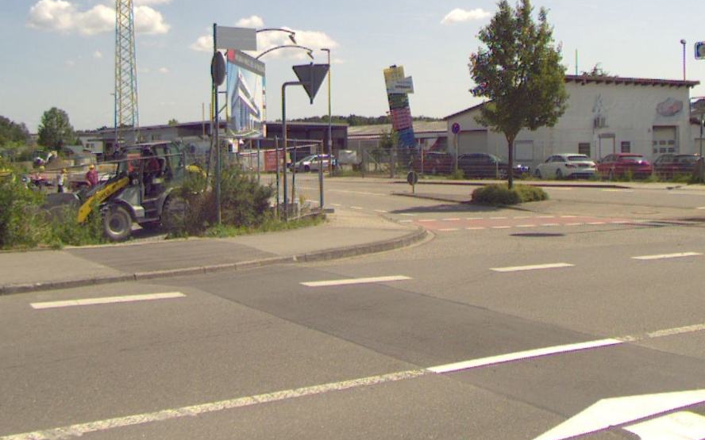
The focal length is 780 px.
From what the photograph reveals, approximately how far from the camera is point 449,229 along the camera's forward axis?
54.4 feet

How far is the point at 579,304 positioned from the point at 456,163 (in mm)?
35681

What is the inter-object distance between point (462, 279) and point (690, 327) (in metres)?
2.63

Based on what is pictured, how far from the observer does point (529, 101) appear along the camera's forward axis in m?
27.8

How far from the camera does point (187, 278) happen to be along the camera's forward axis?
8.62m

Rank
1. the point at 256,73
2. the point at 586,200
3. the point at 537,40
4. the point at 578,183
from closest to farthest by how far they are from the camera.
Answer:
1. the point at 256,73
2. the point at 586,200
3. the point at 537,40
4. the point at 578,183

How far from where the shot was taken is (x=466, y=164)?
42730 mm

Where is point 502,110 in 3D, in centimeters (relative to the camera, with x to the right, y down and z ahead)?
(511, -366, 2735)

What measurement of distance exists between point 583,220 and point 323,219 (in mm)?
6268

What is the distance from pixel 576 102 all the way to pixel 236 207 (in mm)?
38069

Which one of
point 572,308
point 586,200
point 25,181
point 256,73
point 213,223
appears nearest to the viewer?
point 572,308

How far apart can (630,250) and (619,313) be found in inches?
207

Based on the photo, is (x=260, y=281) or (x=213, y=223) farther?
(x=213, y=223)

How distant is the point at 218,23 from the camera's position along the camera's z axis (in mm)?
13905

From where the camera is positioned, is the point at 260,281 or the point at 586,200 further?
the point at 586,200

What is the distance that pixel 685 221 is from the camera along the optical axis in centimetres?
1824

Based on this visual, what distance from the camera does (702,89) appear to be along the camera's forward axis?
71.9 ft

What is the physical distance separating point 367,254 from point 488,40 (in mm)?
18679

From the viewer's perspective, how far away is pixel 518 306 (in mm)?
7665

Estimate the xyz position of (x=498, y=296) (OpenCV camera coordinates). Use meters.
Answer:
(1.45, 0.73, 8.11)

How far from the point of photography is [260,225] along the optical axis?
1483 cm

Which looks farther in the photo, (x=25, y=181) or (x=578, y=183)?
(x=578, y=183)

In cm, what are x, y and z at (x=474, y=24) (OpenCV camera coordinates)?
(430, -670, 2784)
